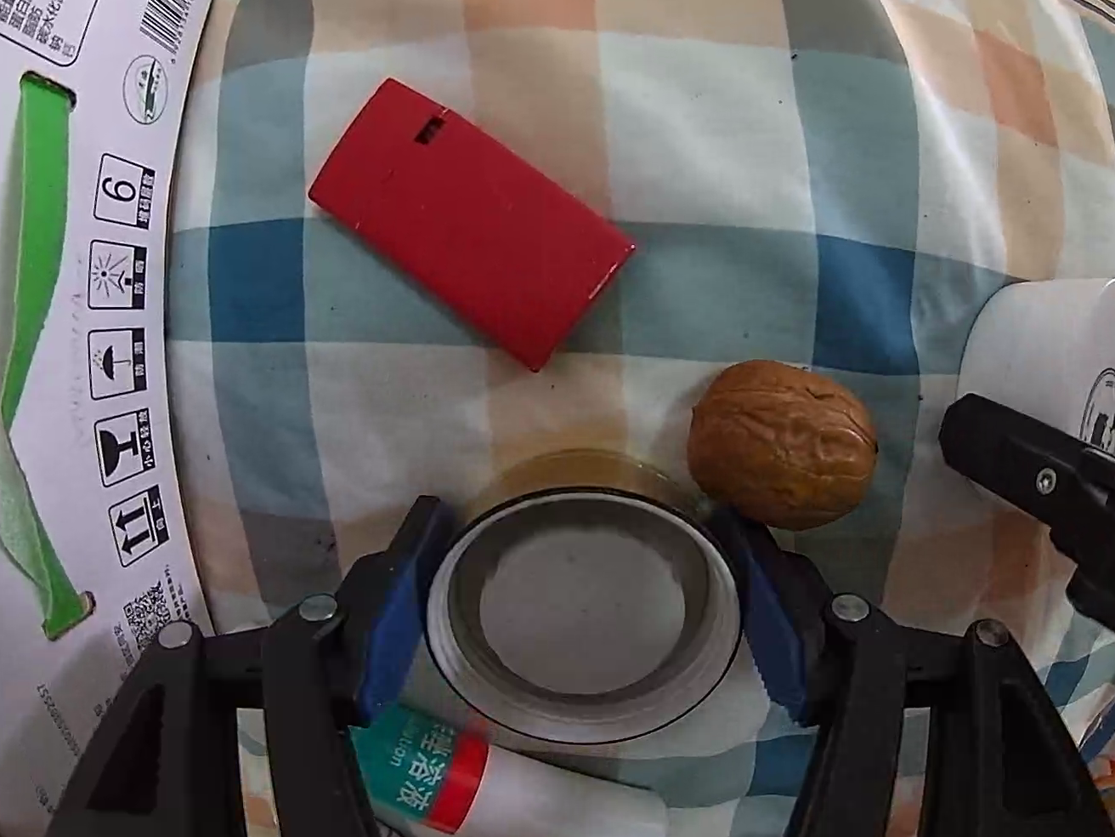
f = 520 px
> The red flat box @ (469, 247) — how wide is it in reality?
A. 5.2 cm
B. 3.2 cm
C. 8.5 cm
B. 3.2 cm
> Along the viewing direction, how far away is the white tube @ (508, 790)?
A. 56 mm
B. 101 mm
B. 101 mm
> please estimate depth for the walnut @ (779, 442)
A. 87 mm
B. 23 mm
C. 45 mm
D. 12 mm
A. 87 mm
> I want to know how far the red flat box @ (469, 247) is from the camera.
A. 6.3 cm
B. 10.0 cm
B. 10.0 cm
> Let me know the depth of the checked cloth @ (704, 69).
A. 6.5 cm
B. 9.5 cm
B. 9.5 cm
